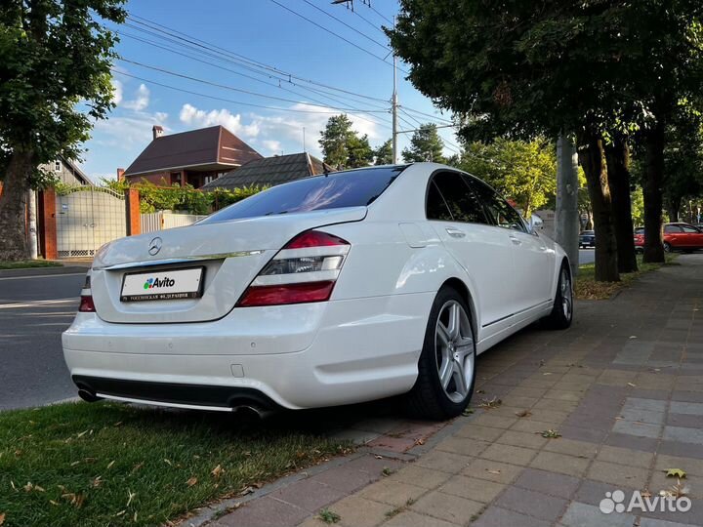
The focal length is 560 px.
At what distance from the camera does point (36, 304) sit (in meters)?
9.27

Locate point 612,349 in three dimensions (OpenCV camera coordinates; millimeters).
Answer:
(2421, 801, 5203)

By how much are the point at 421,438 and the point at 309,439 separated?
61cm

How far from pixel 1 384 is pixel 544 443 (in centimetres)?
411

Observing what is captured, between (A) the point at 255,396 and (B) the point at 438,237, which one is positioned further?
(B) the point at 438,237

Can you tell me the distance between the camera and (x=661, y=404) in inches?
139

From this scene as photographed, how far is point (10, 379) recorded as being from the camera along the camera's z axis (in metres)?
4.63

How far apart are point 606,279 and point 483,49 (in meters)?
5.78

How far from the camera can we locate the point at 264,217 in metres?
3.12

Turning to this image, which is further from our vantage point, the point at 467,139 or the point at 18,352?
the point at 467,139

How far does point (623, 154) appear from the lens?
1251 centimetres

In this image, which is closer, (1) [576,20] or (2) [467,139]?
(1) [576,20]

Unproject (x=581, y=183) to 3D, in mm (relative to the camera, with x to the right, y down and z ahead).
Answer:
(17538, -6069, 42812)

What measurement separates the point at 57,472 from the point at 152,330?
75 cm

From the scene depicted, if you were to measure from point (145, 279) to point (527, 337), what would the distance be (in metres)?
4.24

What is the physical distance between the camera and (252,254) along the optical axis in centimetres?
266

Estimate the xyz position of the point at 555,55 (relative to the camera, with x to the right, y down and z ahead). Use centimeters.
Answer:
(244, -250, 673)

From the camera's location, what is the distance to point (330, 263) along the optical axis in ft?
8.69

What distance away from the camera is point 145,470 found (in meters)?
2.56

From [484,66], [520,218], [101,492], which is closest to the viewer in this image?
[101,492]

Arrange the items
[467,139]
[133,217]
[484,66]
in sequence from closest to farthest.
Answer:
[484,66], [467,139], [133,217]

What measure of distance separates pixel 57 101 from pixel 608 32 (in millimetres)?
16288

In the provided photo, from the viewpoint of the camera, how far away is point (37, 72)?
16094 millimetres
